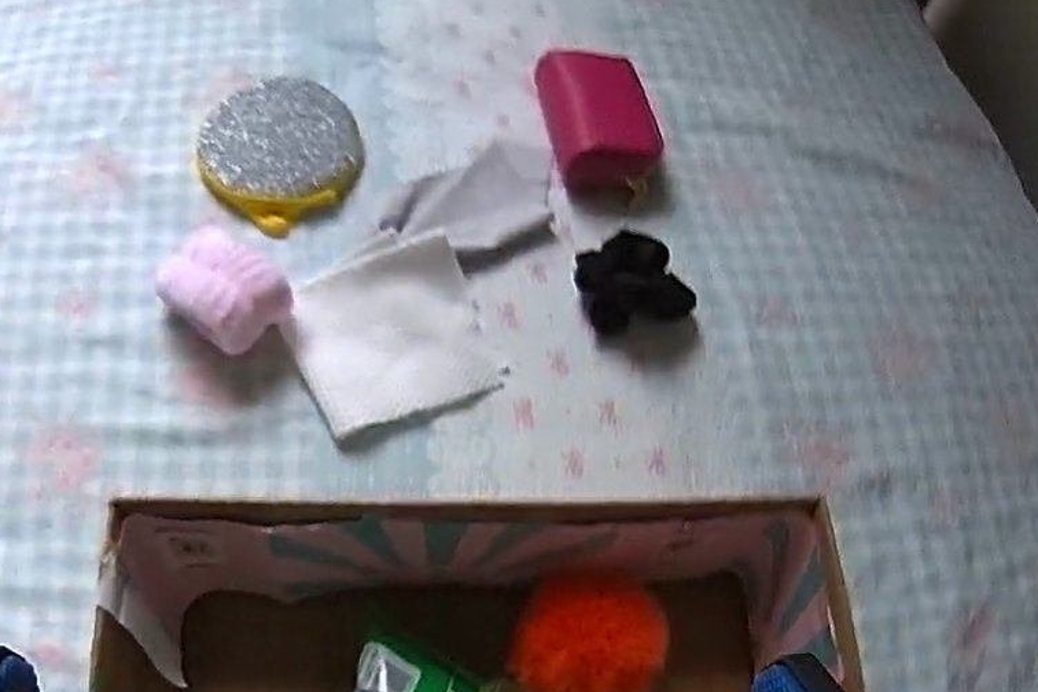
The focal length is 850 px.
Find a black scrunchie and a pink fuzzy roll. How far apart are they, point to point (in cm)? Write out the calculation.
Black scrunchie: at (629, 279), depth ≈ 44.9 cm
Pink fuzzy roll: at (217, 284), depth ≈ 43.1 cm
Difference in the image plane ≈ 22.1 cm
Depth difference = 44.9 - 43.1 = 1.8 cm
Distance = √(difference in the image plane² + depth difference²) = √(22.1² + 1.8²) = 22.2 cm
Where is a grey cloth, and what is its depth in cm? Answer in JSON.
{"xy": [483, 205], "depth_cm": 51.0}
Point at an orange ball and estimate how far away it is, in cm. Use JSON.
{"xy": [591, 639], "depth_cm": 35.0}
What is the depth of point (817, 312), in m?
0.493
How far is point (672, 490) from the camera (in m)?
0.444
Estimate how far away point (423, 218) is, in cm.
50.2
